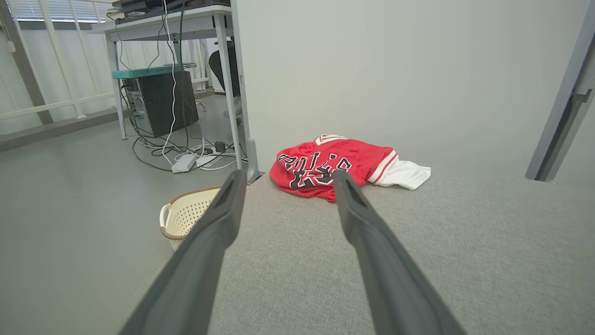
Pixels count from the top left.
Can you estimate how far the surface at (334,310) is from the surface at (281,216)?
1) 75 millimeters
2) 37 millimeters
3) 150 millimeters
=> 3)
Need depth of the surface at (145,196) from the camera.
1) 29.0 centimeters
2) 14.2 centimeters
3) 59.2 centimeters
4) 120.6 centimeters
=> 4)
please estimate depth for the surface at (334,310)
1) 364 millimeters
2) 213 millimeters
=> 2)
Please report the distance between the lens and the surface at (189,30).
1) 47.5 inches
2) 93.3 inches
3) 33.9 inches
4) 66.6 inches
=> 1)
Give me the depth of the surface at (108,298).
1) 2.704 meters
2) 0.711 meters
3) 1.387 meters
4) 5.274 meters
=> 2)
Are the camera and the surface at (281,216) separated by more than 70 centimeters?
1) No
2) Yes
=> 1)
